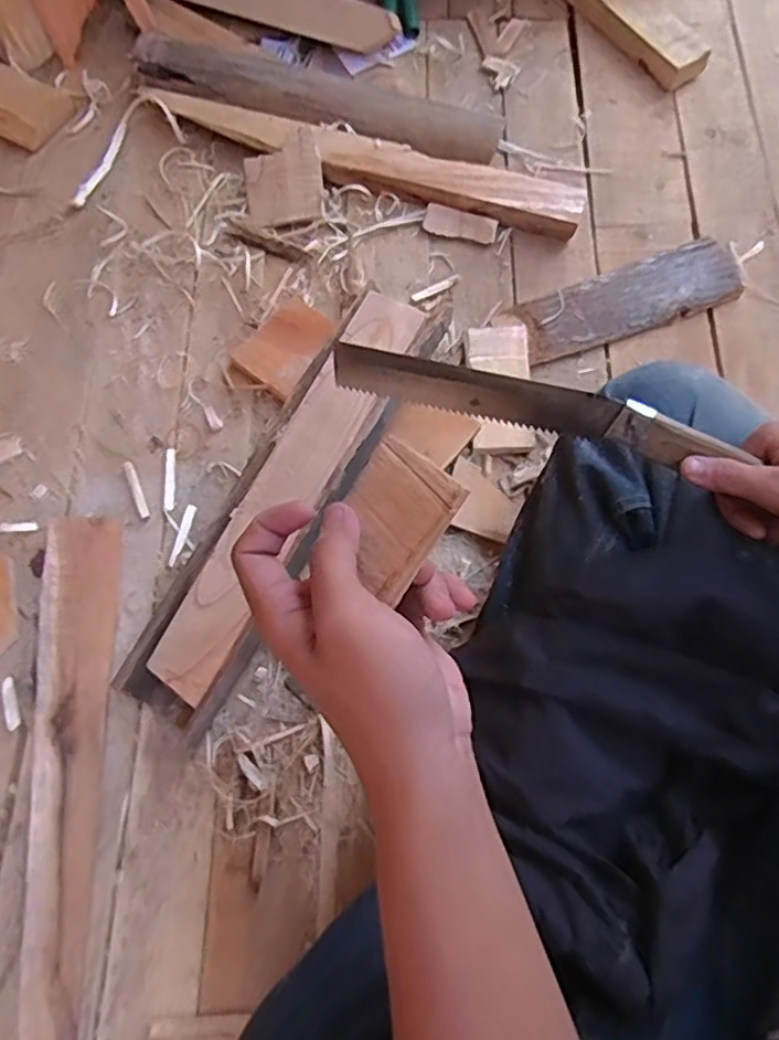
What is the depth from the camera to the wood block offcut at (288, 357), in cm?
68.0
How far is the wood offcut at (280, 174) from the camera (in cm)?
74.5
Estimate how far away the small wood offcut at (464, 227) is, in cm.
73.9
